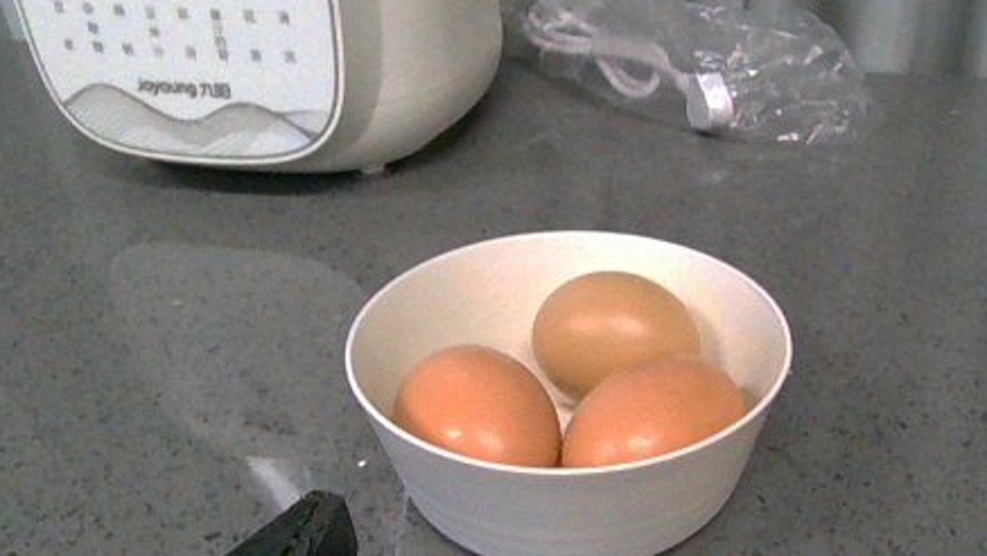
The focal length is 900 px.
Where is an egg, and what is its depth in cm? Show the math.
Position in the image: (470, 398)
Edges: (403, 383), (556, 421)
Size in the image = √((556 - 403)² + (421 - 383)²) = 158 px
Actual size ≈ 4.2 cm
Distance = focal length × actual size / size in the image = 900 × 4.2 / 158 = 23.9 cm
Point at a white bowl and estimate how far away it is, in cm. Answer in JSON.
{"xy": [540, 520], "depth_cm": 20.8}
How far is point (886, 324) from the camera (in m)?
0.344
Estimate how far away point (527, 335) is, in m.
0.295
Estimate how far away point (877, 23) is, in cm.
64.0
